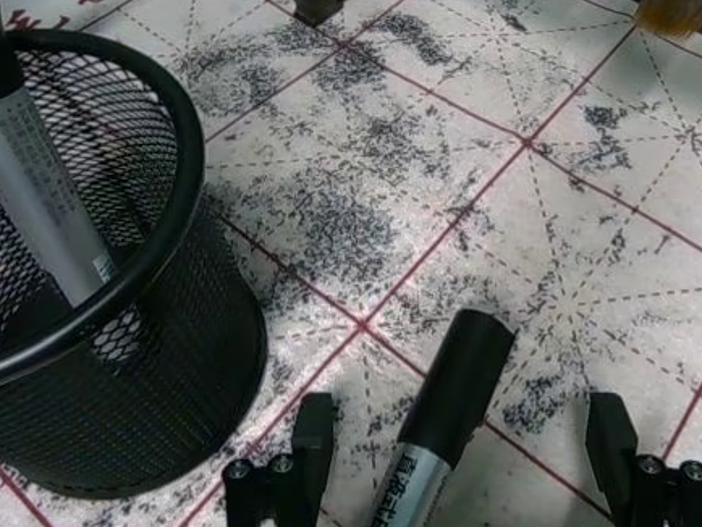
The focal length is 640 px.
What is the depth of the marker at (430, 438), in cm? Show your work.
True span ≈ 1.8 cm
Endpoints: (404, 426), (461, 453)
Span in pixels = √((461 - 404)² + (453 - 426)²) = 63 px
Distance from the camera = focal length × true span / span in pixels = 640 × 1.8 / 63 = 18.3 cm
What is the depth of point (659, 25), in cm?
21.1
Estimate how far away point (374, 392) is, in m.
0.199
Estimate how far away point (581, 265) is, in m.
0.228
